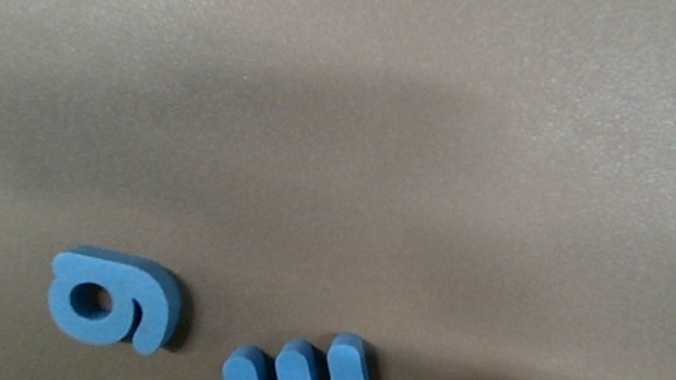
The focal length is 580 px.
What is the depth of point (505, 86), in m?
0.141
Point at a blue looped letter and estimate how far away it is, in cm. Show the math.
Pixel: (141, 287)
Opposite edges: (49, 287), (179, 312)
Apparent span = sqrt((179 - 49)^2 + (312 - 287)^2) = 132 px
Real span: about 3.4 cm
Depth = focal length * real span / apparent span = 580 * 3.4 / 132 = 14.9 cm
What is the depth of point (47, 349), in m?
0.160
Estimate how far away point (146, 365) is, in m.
0.158
